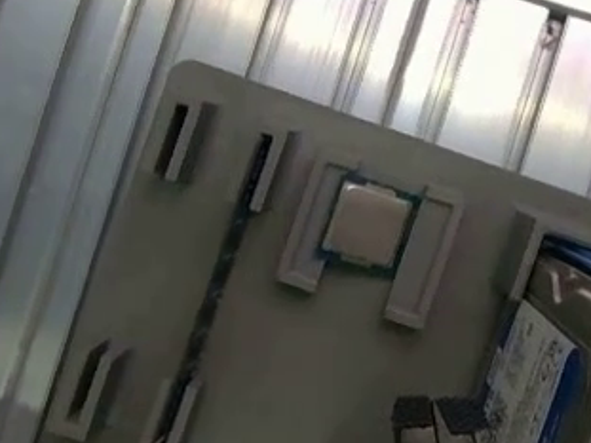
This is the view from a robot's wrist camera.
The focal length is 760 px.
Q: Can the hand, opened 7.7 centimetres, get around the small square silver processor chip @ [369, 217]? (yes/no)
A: yes
